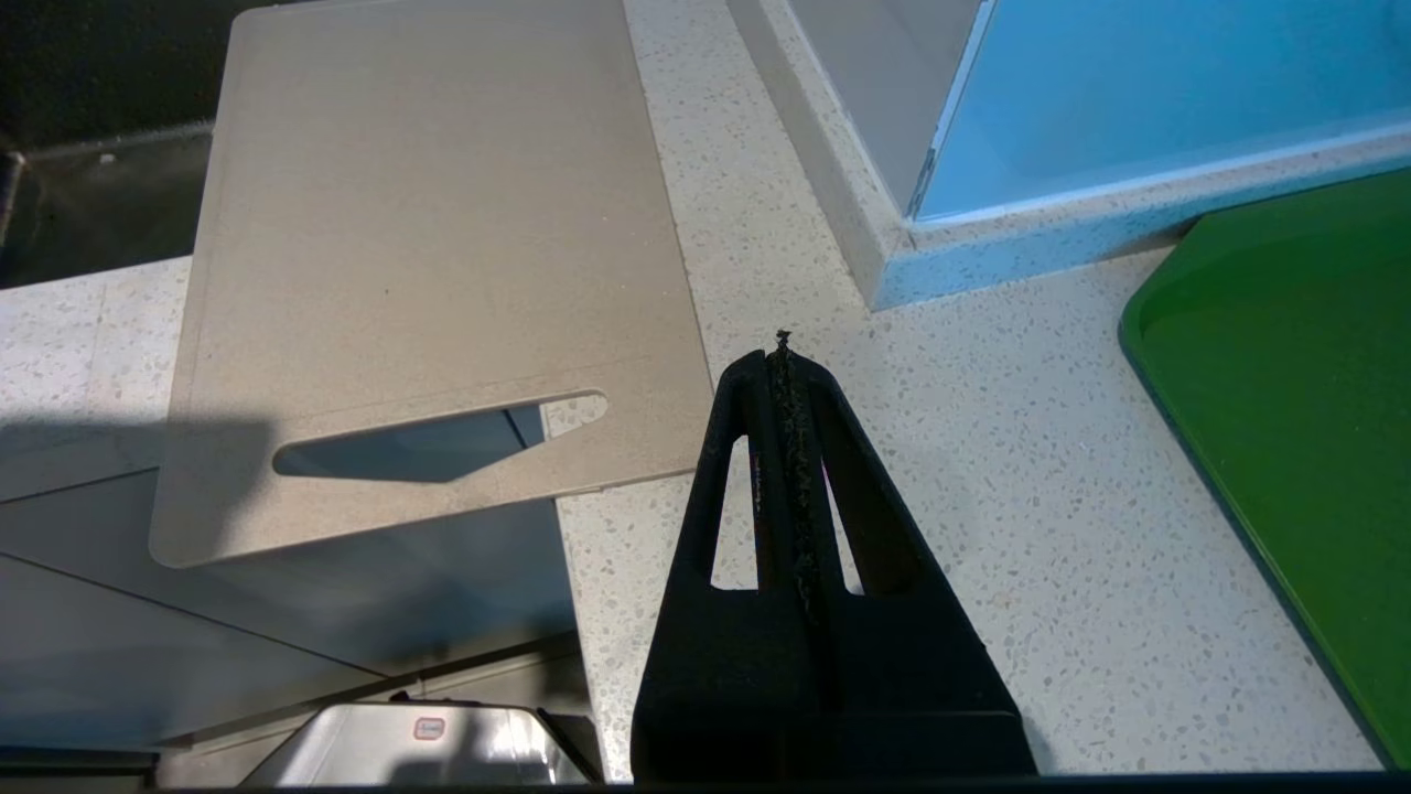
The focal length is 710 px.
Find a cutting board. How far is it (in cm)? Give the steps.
Pixel: (438, 274)
Opposite edges: (188, 294), (668, 204)
Size in the image = √((668 − 188)² + (294 − 204)²) = 488 px
Real size ≈ 25.1 cm
Distance from the camera = focal length × real size ÷ size in the image = 710 × 25.1 ÷ 488 = 36.5 cm
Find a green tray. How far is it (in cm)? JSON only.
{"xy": [1266, 318], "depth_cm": 35.7}
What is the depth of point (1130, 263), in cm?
37.5
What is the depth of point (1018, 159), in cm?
30.8
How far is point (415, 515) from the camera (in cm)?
30.9
